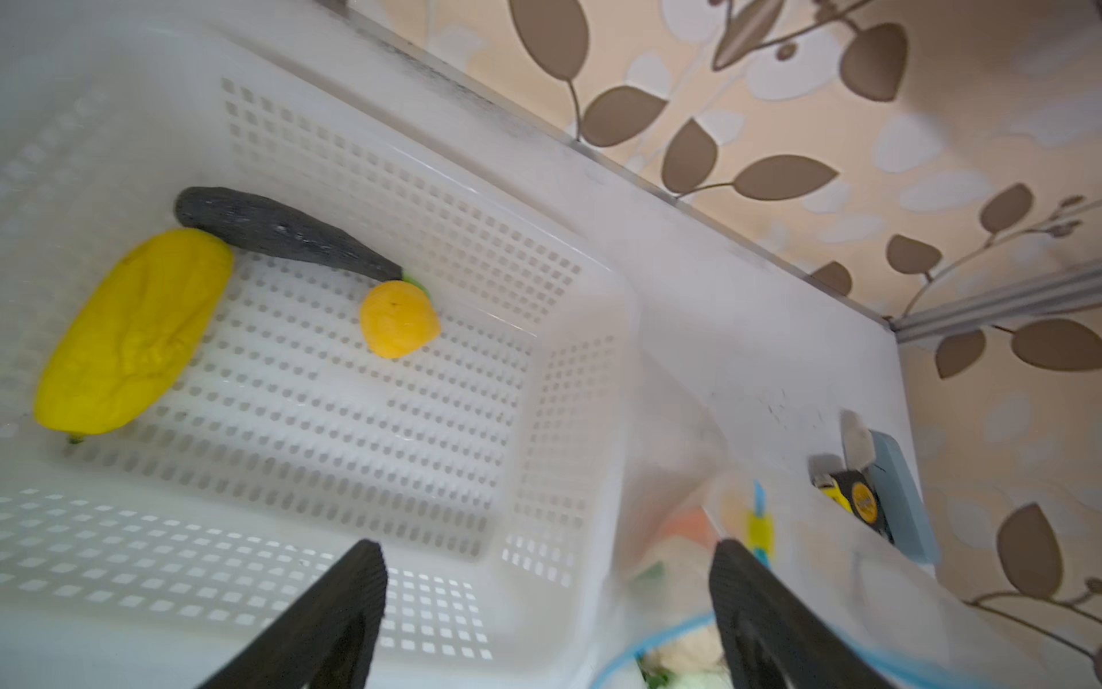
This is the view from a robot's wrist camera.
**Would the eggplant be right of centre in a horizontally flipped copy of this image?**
yes

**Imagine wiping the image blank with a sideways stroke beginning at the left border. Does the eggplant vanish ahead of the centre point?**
yes

